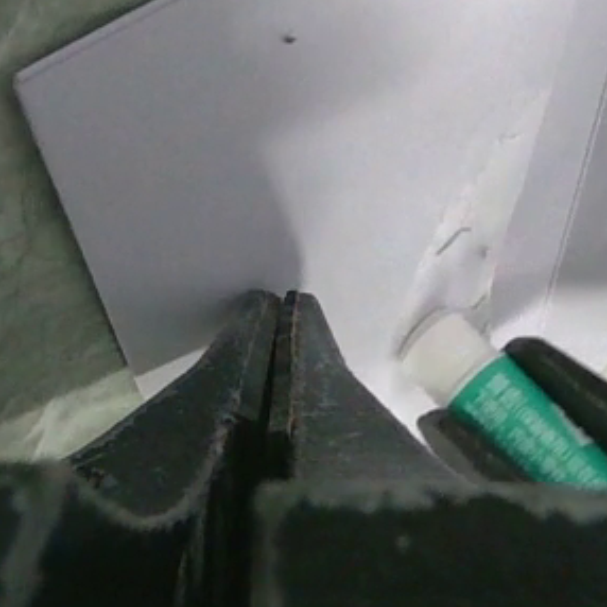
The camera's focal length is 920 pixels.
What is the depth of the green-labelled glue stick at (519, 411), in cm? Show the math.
Physical span ≈ 1.5 cm
Edge pixels: (494, 442), (539, 388)
Span in the image = √((539 − 494)² + (442 − 388)²) = 70 px
Distance from the camera = focal length × physical span / span in the image = 920 × 1.5 / 70 = 19.7 cm
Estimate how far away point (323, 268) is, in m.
0.158
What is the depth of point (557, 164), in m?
0.196
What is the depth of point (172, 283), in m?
0.131
